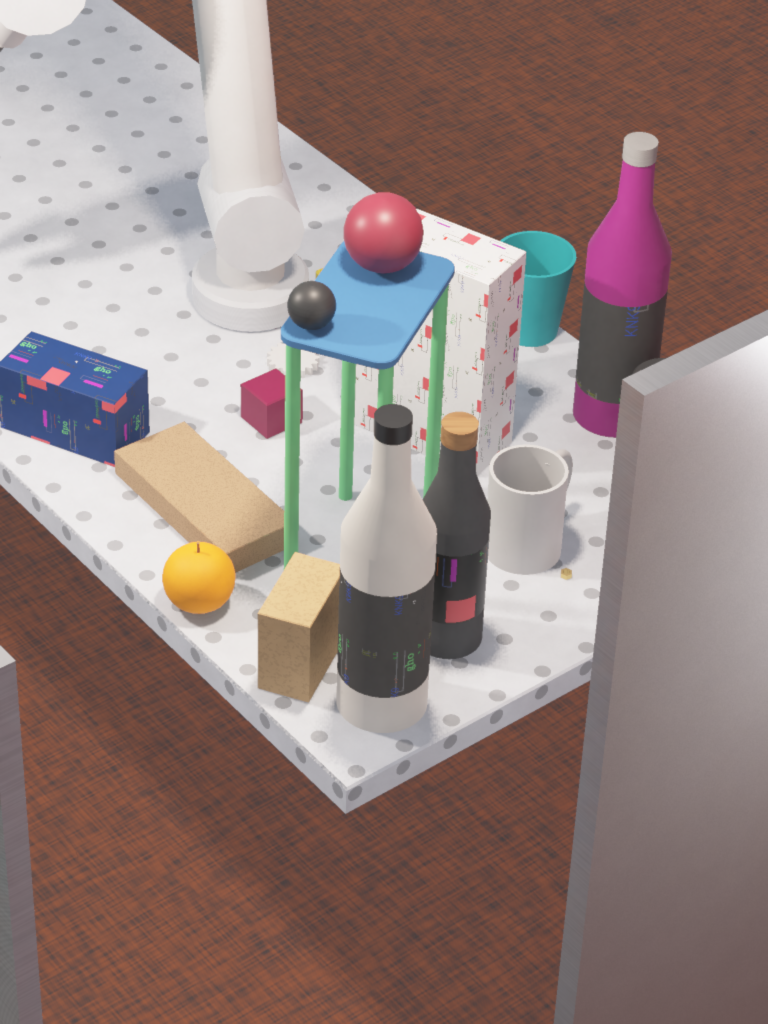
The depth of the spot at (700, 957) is 2.13 meters.
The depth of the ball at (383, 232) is 2.26 meters.
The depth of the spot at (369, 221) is 2.26 meters.
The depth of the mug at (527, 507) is 2.39 meters.
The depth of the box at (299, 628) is 2.26 meters.
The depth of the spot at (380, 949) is 3.23 meters.
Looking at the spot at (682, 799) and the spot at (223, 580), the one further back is the spot at (223, 580).
